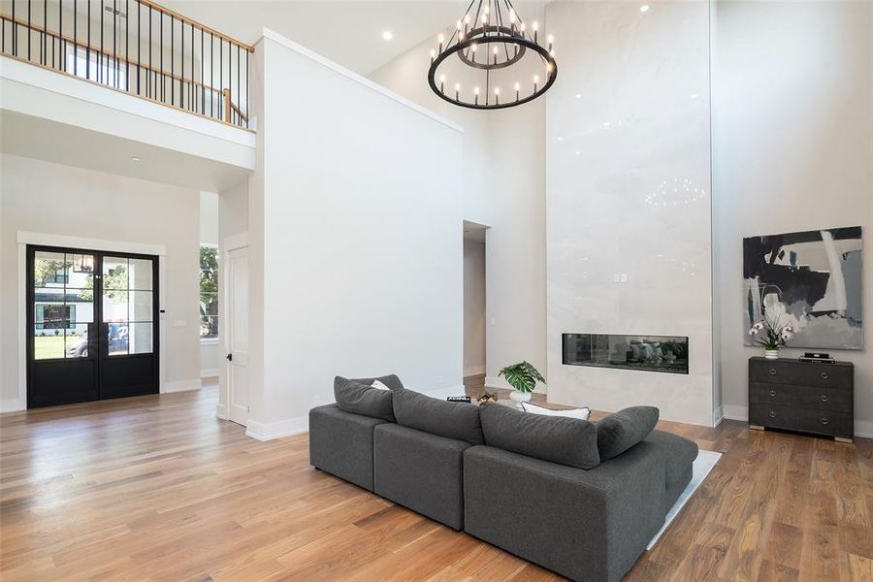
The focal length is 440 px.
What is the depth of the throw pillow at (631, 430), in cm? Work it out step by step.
Opposite edges: (597, 444), (659, 412)
Physical span ≈ 37.4 cm
Apparent span = sqrt((659 - 597)^2 + (444 - 412)^2) = 70 px
Distance from the camera = focal length * physical span / apparent span = 440 * 37.4 / 70 = 235.1 cm
